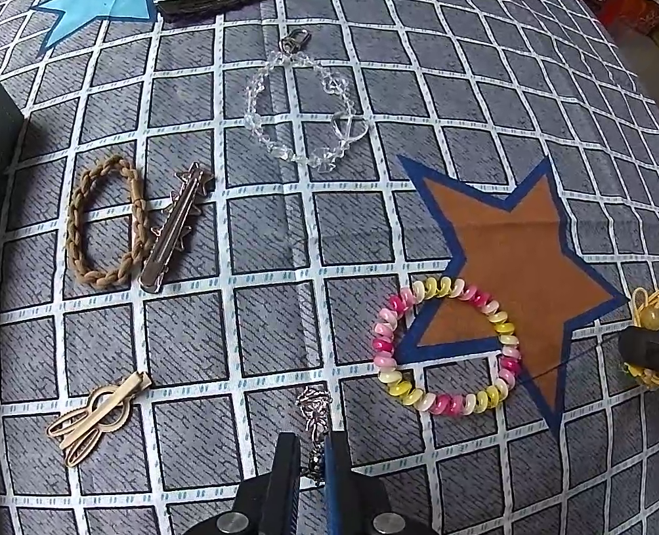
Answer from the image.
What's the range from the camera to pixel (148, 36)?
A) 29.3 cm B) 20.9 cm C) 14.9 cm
B
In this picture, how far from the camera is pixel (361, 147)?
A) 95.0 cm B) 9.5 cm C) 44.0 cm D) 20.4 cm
D
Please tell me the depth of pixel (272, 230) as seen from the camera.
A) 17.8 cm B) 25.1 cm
A
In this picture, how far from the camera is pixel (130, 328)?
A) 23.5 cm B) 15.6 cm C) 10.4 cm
B
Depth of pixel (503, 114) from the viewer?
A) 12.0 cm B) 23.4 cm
B
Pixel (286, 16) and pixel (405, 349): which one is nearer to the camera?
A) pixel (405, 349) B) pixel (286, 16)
A
